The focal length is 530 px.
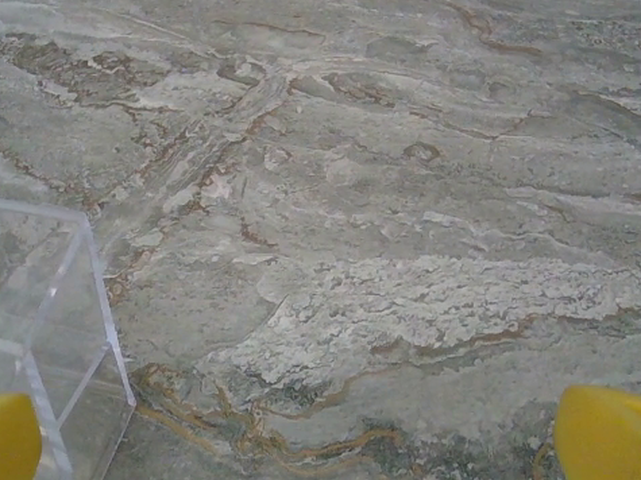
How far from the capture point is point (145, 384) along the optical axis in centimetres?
16.6

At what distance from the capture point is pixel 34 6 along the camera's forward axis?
316mm

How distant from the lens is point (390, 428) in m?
0.157

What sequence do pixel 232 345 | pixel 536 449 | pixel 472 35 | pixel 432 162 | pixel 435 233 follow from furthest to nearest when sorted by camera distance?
pixel 472 35 → pixel 432 162 → pixel 435 233 → pixel 232 345 → pixel 536 449

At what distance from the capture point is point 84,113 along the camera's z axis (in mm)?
249

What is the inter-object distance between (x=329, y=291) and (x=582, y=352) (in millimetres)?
82

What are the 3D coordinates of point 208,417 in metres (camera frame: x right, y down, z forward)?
(-0.034, 0.054, 0.160)

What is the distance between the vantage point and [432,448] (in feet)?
0.502

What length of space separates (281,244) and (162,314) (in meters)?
0.050

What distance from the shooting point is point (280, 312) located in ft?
0.592

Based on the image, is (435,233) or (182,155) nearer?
(435,233)

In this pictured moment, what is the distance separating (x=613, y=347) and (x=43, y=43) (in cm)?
31.4

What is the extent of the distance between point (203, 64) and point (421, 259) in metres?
0.160

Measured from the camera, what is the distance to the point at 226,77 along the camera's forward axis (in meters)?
0.262

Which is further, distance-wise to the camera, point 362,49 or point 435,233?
point 362,49

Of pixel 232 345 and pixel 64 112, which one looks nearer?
pixel 232 345

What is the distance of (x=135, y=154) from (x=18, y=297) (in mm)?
79

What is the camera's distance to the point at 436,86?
251 millimetres

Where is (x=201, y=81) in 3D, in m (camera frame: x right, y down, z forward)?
(-0.060, -0.080, 0.261)

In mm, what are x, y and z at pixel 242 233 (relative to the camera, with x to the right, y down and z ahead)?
(-30, -2, 201)

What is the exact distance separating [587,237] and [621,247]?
0.011 metres

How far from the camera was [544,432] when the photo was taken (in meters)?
0.155

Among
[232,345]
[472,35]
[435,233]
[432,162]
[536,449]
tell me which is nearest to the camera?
[536,449]
